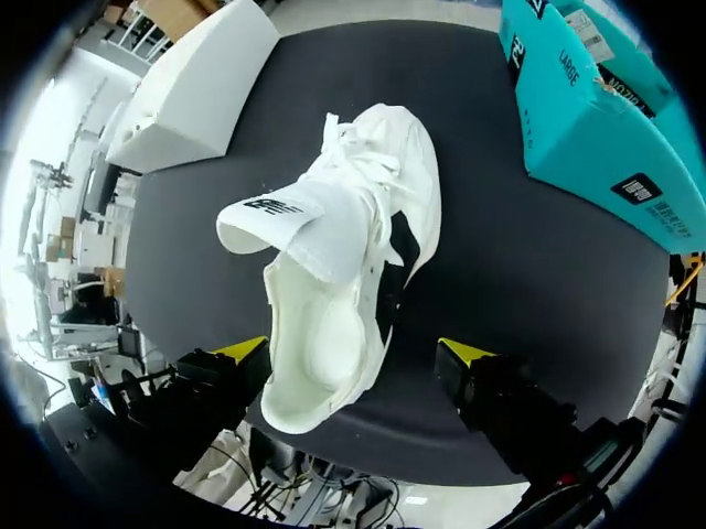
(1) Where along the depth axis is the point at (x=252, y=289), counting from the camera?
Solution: Approximately 27.1 cm.
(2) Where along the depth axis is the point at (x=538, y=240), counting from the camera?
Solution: Approximately 18.6 cm.
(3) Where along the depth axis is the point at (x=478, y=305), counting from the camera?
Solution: Approximately 20.2 cm.
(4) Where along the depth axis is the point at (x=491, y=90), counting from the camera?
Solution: Approximately 19.8 cm.
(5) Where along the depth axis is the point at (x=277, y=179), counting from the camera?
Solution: Approximately 26.8 cm.
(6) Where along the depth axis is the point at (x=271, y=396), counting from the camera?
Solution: Approximately 14.6 cm.
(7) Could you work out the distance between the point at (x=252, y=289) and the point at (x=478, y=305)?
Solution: Approximately 25.8 cm.
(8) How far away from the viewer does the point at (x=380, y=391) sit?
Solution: Approximately 22.4 cm.
